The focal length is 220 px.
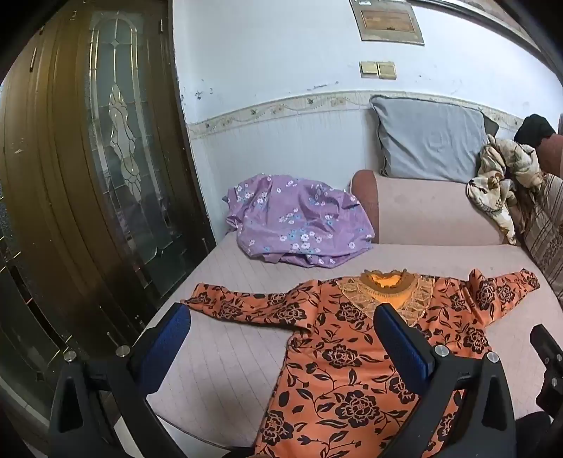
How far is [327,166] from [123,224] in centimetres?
98.7

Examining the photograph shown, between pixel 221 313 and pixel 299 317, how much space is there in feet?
0.64

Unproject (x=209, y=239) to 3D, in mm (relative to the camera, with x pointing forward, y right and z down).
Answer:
(1299, -443, -20)

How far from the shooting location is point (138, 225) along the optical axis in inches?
32.80

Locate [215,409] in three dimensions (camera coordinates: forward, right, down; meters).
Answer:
(0.299, -0.119, 0.310)

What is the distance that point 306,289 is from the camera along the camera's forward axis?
522 millimetres

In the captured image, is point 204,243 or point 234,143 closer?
point 234,143

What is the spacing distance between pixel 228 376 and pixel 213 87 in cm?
132.2

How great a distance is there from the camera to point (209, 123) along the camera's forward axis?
107.1 cm

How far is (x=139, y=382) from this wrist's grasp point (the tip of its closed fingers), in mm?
94

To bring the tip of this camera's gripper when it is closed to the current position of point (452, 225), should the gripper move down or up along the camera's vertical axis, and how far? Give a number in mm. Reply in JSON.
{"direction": "up", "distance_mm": 99}

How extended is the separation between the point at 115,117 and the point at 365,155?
1.17 meters

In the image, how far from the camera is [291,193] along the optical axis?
34.21 inches

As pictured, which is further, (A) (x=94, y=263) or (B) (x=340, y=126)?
(B) (x=340, y=126)

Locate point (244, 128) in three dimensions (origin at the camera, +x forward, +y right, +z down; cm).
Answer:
(103.4, -19.2, -60.9)

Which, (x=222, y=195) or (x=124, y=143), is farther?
(x=222, y=195)

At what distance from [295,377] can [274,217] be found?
595mm

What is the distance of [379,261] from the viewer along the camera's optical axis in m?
0.65

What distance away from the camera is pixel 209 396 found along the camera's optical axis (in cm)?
32.4

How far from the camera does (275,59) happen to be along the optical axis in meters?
0.80

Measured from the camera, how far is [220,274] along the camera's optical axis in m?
0.70

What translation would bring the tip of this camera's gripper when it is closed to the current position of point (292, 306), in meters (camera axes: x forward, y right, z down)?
(0.332, 0.027, 0.107)

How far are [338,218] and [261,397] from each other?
61.5cm

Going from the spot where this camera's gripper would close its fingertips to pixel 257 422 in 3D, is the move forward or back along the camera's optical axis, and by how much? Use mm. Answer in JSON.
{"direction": "forward", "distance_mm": 145}

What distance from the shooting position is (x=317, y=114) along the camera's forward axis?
0.89 metres

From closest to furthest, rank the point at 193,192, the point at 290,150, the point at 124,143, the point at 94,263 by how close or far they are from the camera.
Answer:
1. the point at 94,263
2. the point at 124,143
3. the point at 290,150
4. the point at 193,192

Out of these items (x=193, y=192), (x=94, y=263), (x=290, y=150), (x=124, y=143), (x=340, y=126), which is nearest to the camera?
(x=94, y=263)
